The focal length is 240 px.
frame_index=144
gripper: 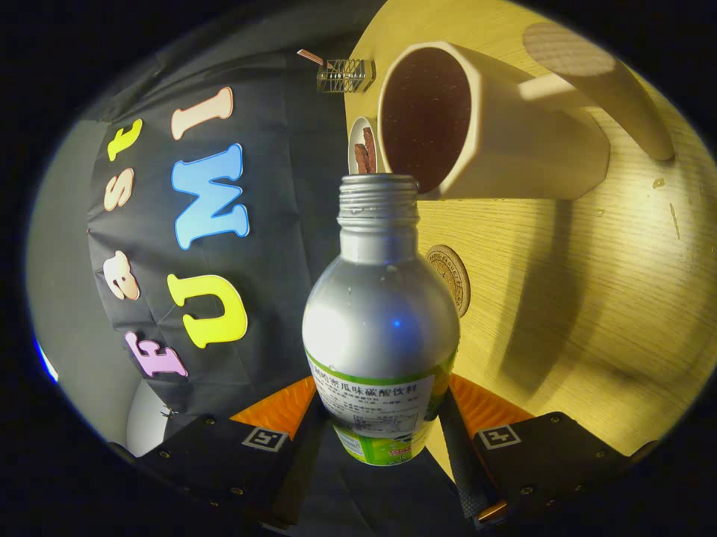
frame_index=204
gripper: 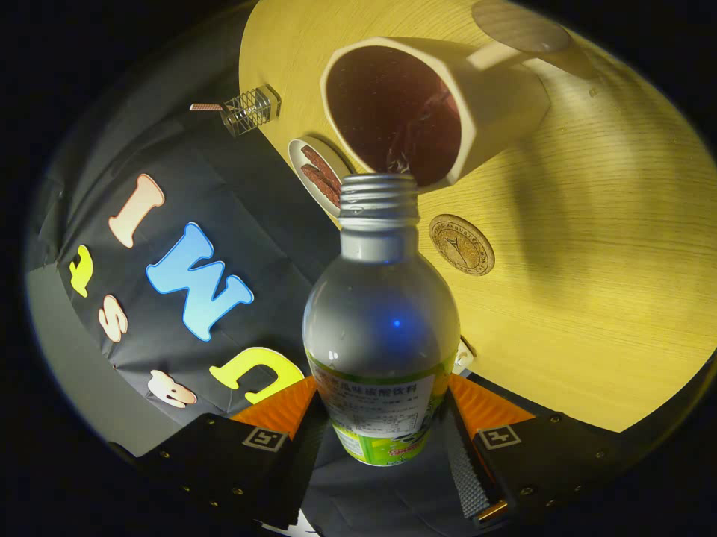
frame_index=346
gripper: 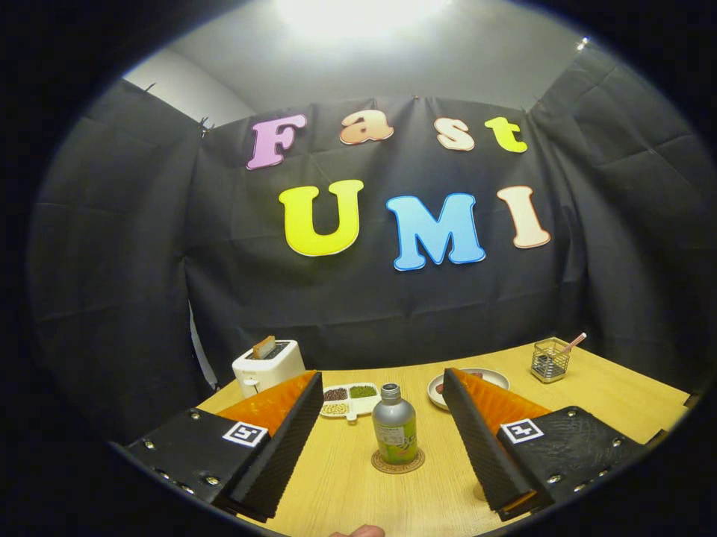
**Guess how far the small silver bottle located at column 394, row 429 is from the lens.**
24.3 cm

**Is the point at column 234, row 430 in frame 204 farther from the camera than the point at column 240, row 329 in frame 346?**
no

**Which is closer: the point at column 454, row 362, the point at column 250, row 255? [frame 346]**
the point at column 454, row 362

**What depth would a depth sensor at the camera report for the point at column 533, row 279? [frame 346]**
75.7 cm

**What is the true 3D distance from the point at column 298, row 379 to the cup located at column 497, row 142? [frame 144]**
96.3 cm

